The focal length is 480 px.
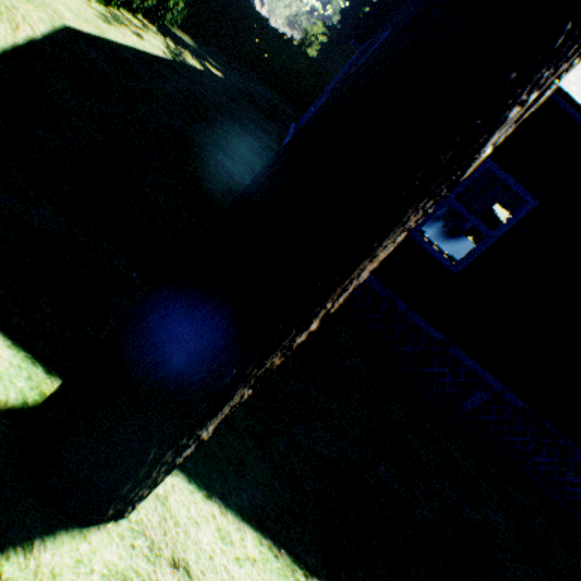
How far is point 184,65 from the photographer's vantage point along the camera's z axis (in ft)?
39.2

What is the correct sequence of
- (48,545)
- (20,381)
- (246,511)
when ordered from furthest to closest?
(246,511)
(20,381)
(48,545)

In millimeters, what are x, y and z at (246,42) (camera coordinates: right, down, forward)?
(-2253, -12442, 22665)

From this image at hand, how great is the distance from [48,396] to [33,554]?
0.95m

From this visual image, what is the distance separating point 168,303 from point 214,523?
85.5 inches

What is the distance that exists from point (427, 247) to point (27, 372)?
20.7 ft

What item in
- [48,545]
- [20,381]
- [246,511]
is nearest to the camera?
[48,545]

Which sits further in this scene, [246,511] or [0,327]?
[246,511]

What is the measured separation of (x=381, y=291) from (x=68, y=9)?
766 centimetres

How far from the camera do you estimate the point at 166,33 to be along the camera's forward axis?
1381 cm

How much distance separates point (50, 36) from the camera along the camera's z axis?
6.51 metres

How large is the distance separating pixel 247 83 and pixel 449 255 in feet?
33.3

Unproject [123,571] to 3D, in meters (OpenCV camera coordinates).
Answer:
(-1.06, 1.73, 3.07)

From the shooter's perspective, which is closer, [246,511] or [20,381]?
[20,381]

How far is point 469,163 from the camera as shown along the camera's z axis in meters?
2.22

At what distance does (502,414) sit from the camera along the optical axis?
1212 centimetres

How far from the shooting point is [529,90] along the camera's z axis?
2.05m

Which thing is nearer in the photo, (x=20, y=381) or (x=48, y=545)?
(x=48, y=545)

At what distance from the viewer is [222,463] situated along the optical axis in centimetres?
434

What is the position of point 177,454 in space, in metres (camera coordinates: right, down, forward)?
(-0.70, 0.97, 2.94)

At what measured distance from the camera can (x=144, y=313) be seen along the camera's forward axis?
2601 mm

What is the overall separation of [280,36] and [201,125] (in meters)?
16.6

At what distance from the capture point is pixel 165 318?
251 cm
